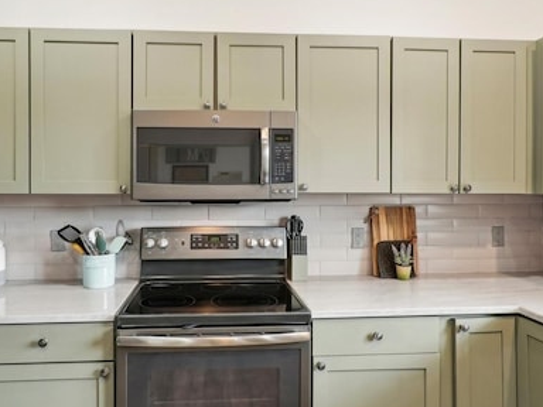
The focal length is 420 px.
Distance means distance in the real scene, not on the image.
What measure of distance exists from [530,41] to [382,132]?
91 centimetres

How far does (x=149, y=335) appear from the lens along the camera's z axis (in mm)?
1635

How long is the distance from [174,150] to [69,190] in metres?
0.54

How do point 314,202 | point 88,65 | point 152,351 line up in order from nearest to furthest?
point 152,351 < point 88,65 < point 314,202

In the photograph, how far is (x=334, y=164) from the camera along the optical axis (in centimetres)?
213

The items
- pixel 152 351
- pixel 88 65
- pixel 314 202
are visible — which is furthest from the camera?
pixel 314 202

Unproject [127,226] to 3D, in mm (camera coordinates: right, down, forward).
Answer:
(-793, 127, 2279)

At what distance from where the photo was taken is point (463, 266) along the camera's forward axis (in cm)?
256

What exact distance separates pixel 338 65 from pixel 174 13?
3.09 ft

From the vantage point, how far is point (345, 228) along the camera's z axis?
2454 mm

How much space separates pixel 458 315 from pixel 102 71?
1.94 m

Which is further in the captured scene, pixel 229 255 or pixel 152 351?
pixel 229 255

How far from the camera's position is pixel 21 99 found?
1.91 meters

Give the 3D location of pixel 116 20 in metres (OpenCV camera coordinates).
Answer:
(-0.84, -0.99, 2.23)

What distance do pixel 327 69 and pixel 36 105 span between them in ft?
4.62

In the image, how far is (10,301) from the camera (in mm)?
1781

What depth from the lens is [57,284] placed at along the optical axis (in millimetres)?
2108

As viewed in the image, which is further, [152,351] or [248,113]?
[248,113]

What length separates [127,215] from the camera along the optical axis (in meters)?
2.28

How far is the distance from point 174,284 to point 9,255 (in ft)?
3.00

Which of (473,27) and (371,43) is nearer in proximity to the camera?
(371,43)

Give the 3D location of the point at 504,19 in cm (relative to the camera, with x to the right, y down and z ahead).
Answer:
(133, -106, 253)

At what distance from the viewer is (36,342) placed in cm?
160
